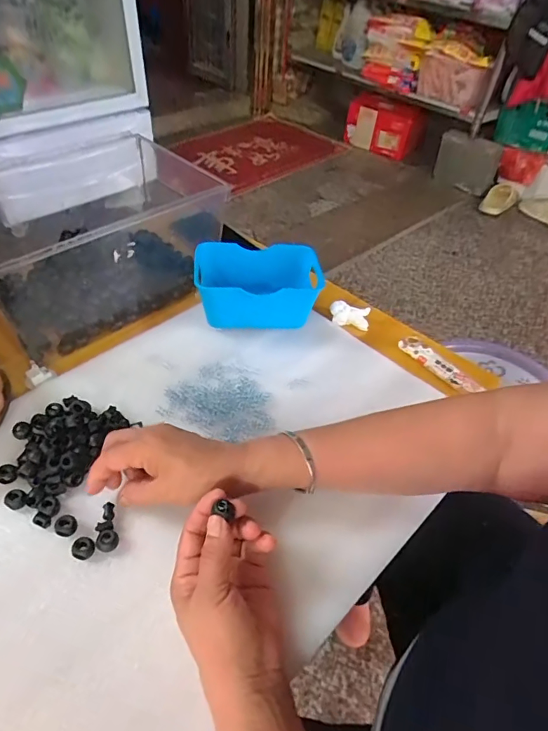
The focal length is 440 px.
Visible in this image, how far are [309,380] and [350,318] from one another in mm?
127

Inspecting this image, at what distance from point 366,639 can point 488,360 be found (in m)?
0.56

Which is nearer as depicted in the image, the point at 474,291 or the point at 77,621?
the point at 77,621

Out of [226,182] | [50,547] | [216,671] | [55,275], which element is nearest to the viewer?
[216,671]

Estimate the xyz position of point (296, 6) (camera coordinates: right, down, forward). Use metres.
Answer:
(0.097, -1.607, 2.092)

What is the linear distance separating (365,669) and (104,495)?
0.63m

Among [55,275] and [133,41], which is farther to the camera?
[133,41]

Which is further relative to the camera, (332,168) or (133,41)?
(332,168)

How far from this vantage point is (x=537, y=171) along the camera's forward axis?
1928 millimetres

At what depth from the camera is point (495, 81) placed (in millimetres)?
1762

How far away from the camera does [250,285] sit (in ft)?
2.02

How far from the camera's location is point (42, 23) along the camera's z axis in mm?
1390

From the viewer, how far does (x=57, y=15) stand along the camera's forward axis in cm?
140.2

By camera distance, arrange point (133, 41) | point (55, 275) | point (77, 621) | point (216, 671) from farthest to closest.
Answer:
1. point (133, 41)
2. point (55, 275)
3. point (77, 621)
4. point (216, 671)

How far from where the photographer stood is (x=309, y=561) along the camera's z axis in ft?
1.22

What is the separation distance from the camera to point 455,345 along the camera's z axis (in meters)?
0.88

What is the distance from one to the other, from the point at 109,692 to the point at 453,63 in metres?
2.12

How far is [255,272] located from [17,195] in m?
1.26

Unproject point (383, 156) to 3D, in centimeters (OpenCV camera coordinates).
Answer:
(49.4, -94.4, 209.3)

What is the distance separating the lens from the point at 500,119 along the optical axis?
5.803 ft

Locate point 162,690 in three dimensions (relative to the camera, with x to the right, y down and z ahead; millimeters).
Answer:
(-79, 229, 299)

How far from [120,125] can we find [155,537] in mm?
1518

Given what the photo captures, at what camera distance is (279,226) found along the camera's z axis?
67.30 inches
